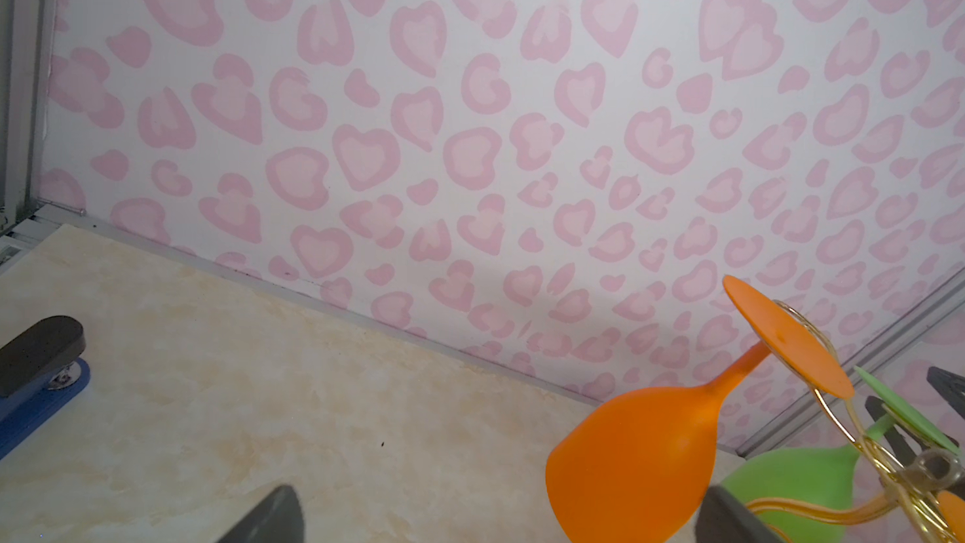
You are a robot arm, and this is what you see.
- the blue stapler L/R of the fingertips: left
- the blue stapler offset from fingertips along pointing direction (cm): 16.7
